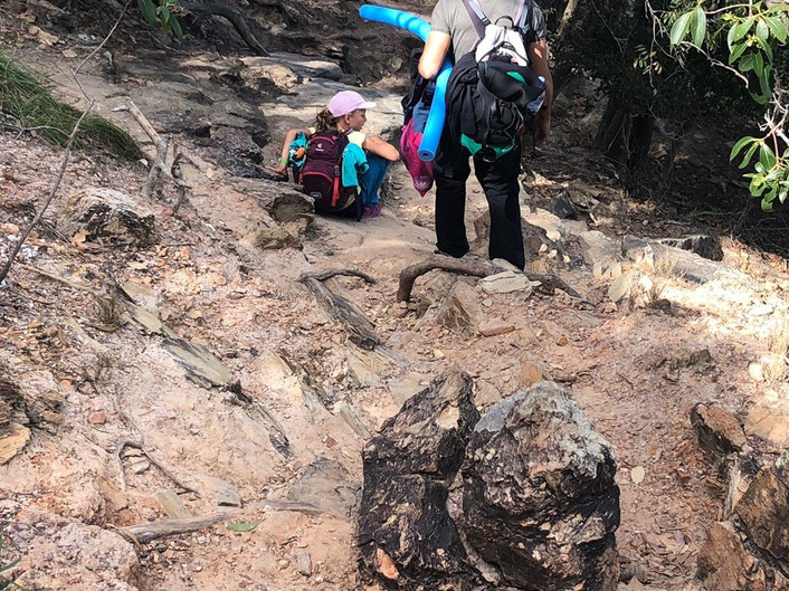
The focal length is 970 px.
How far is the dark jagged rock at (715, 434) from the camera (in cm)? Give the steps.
Edges: (699, 403), (721, 459)
Real size ≈ 24.2 cm
Size in pixels = √((721 - 699)² + (459 - 403)²) = 60 px
Depth = focal length · real size / size in pixels = 970 · 24.2 / 60 = 391.2 cm
